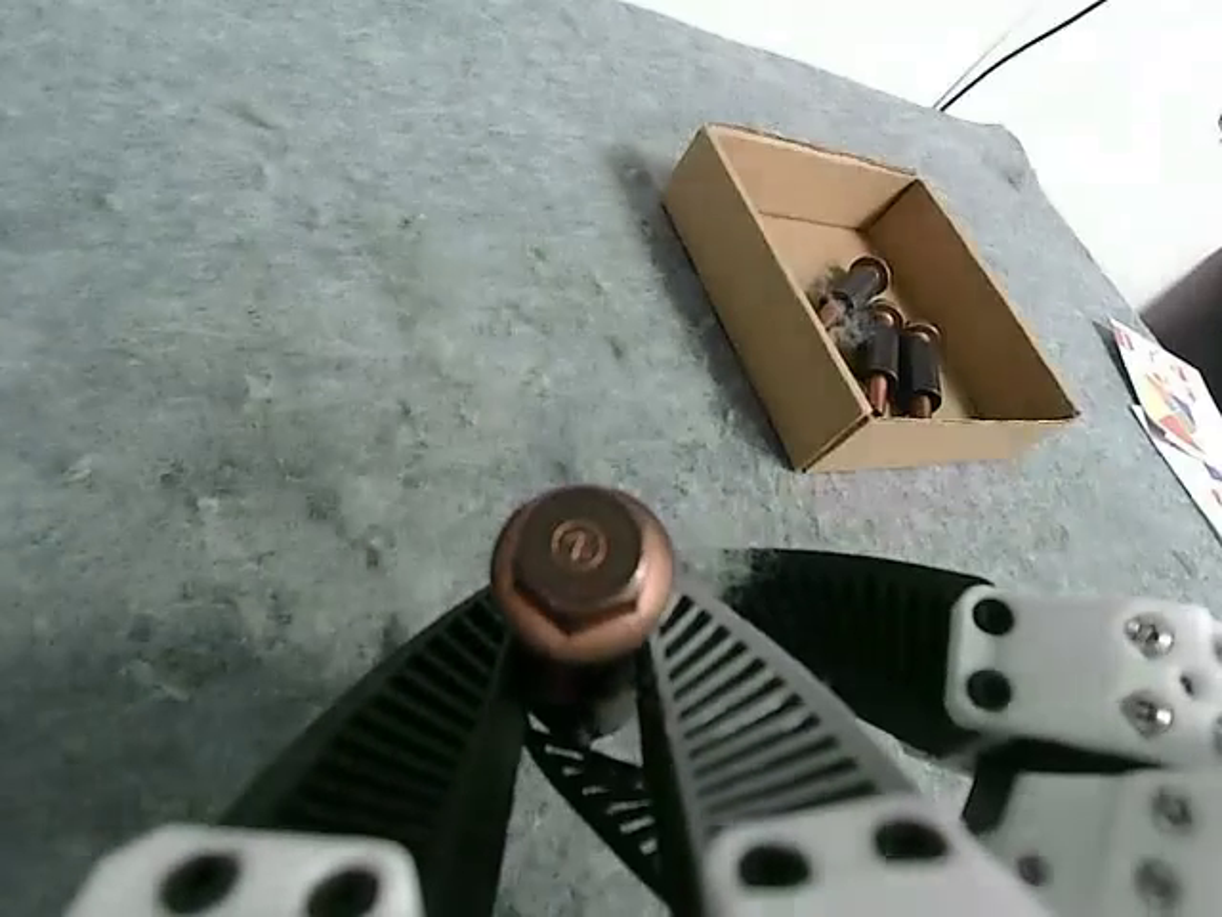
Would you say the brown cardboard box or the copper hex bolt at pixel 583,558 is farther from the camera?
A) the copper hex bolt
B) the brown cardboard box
B

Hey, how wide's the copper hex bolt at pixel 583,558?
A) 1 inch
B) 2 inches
A

